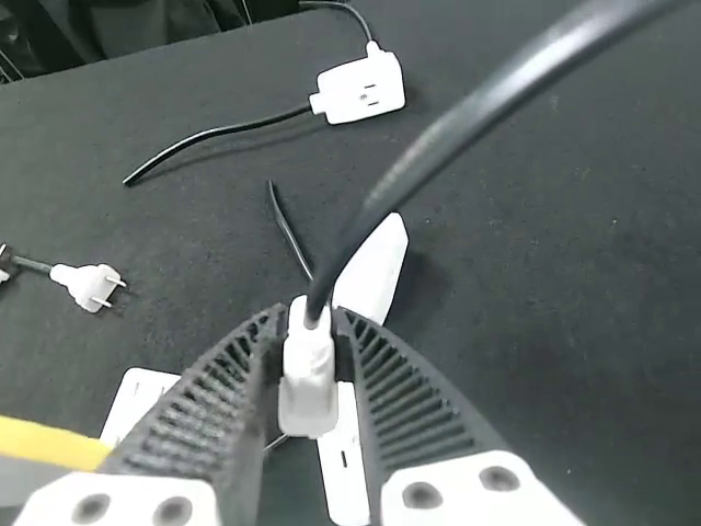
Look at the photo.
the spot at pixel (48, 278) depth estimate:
28.7 cm
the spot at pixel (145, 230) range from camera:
29.2 cm
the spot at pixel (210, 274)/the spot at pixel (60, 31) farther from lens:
the spot at pixel (60, 31)
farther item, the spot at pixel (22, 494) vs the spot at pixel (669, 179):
the spot at pixel (669, 179)
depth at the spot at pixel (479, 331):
21.3 cm
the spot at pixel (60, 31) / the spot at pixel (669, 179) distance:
55.7 cm
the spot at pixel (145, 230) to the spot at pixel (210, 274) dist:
6.0 cm
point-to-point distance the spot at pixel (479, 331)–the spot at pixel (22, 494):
17.2 cm
